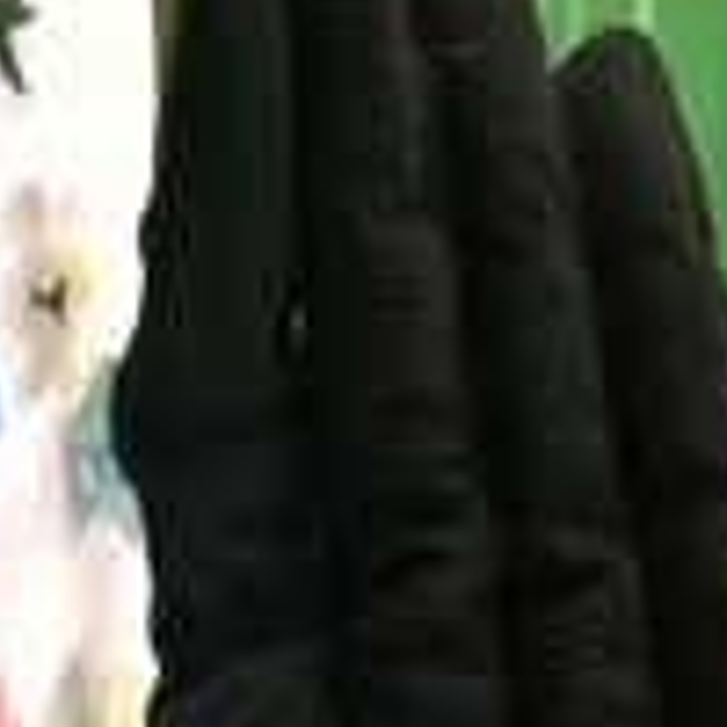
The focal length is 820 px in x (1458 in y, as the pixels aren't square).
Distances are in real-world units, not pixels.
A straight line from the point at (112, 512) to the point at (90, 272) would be 58 millimeters long.
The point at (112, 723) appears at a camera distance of 366 millimeters.
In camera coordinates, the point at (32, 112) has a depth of 312 millimeters.
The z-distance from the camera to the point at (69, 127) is 343 millimeters.
